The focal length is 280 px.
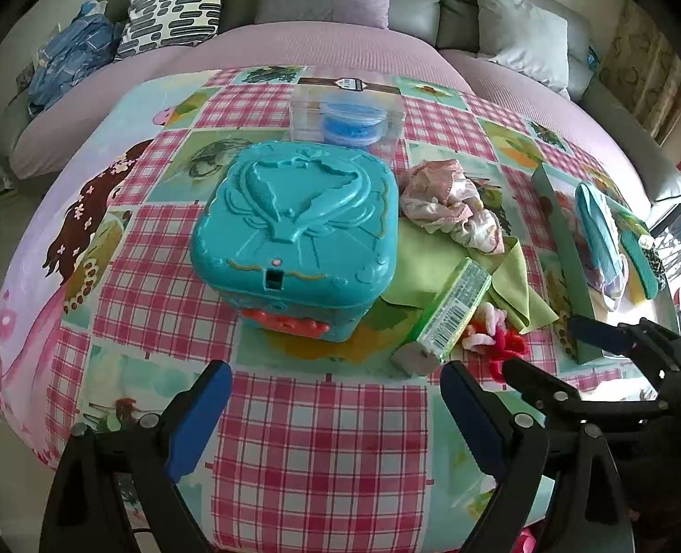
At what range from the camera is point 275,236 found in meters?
0.095

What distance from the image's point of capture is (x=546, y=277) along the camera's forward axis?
206 millimetres

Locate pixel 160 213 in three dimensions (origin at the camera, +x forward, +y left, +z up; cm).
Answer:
(20.0, 15.5, 5.7)

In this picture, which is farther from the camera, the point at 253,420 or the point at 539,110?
the point at 539,110

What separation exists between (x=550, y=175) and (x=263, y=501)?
16.52 inches

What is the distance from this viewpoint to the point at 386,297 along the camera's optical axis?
182 mm

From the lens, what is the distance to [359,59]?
41.0 centimetres

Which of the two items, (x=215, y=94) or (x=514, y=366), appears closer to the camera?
(x=514, y=366)

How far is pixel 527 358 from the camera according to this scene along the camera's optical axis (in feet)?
0.558

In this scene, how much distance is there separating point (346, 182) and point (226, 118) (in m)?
0.261

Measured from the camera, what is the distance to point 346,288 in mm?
92

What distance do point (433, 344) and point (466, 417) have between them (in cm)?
4.3

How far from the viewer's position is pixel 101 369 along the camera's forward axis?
135 millimetres

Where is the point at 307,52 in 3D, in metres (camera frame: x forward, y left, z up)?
(0.415, 0.062, 0.446)

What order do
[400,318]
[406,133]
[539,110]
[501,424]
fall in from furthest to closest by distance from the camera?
1. [539,110]
2. [406,133]
3. [400,318]
4. [501,424]

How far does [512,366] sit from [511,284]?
0.071 meters

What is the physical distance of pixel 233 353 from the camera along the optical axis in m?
0.157

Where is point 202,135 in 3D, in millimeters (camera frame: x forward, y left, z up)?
(254, 152, 159)

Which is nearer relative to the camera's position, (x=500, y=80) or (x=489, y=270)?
(x=489, y=270)

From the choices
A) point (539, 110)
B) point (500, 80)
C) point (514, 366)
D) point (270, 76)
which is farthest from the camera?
point (500, 80)

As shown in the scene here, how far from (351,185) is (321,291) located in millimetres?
45

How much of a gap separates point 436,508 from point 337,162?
0.195 m

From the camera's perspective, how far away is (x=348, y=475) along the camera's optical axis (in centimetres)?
12.5
